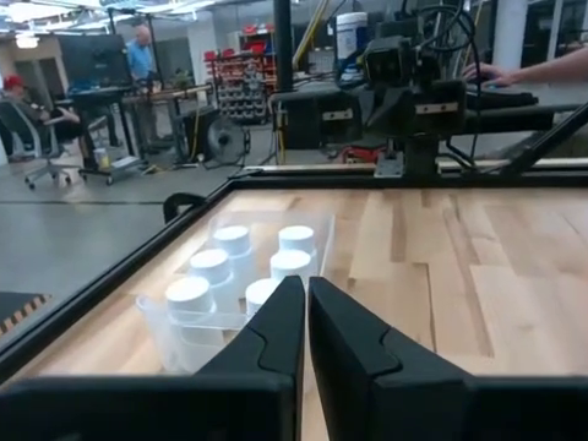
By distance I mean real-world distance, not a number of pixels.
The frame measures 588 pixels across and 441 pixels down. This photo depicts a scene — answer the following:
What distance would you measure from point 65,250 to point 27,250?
237 mm

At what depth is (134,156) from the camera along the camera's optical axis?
11.886 feet

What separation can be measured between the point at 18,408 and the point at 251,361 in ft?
0.11

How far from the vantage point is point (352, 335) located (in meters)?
0.07

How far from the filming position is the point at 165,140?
372.2 cm

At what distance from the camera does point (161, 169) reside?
11.156 feet

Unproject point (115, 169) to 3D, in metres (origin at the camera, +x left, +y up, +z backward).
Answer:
(1.522, 0.434, -3.291)

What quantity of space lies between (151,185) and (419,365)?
3254mm

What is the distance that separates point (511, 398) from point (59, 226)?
2690 mm

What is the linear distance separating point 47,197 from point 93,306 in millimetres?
2884

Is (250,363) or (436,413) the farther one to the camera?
(250,363)

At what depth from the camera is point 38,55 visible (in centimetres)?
363.7

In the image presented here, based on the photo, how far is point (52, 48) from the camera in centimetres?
369.0

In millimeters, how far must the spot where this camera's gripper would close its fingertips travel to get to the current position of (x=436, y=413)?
70

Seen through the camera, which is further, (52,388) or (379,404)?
(379,404)

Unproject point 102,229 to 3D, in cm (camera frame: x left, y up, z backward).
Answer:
(111.4, -5.3, -223.2)

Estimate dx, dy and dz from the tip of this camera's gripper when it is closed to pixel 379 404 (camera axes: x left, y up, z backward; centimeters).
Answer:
(-0.9, -0.6, 5.4)

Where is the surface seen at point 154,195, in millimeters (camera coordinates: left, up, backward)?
(1042, 188, -2910)

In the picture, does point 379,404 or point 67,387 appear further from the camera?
point 379,404

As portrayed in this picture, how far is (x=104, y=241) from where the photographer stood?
6.847ft

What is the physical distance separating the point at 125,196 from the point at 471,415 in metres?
3.08

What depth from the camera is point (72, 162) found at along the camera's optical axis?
3526 millimetres

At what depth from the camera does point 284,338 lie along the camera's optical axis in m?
0.07
